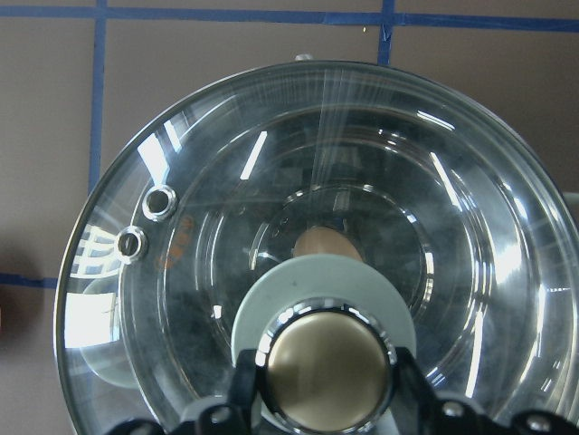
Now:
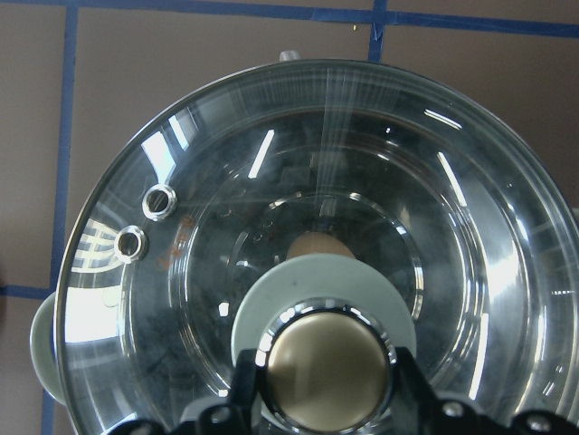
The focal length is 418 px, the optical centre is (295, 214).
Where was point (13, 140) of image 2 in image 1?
[48, 143]
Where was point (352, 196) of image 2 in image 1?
[365, 187]
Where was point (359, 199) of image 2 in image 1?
[372, 191]
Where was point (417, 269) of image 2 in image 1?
[427, 255]
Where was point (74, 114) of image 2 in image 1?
[104, 118]
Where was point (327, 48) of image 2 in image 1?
[339, 50]
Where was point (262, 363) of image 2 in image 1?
moved
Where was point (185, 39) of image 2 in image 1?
[206, 45]
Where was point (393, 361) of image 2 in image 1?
moved
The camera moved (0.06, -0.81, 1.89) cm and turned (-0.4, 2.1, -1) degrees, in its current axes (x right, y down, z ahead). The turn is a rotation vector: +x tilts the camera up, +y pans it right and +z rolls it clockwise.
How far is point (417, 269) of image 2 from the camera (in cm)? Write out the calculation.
Match in image 1: (427, 255)
Lens distortion: small
With the camera's turn undone = (427, 255) rotated by (0.4, -2.1, 1) degrees = (410, 254)
Shift in y = 254 - 269 = -15 px
Pixels from centre = 254 - 214 = 40 px
Depth = (focal length * move down - pixels from centre * move ahead) / shift = (418 * (-0.81) - 40 * 1.89) / (-15) = (-338.58 - 75.6) / (-15) = -414.18 / (-15) = 27.6 cm
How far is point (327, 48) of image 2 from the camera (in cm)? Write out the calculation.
Match in image 1: (339, 50)
Lens distortion: small
With the camera's turn undone = (339, 50) rotated by (0.4, -2.1, 1) degrees = (327, 48)
Shift in x = 327 - 327 = 0 px, too small to triangulate
Depth ≈ 31.9 cm
